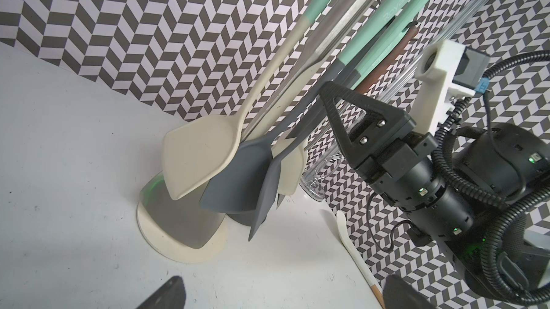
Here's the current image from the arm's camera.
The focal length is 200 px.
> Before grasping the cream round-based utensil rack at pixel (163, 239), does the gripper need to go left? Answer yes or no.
yes
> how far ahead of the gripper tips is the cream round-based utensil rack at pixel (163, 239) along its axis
5 inches
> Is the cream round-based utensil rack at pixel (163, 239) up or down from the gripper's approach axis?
down
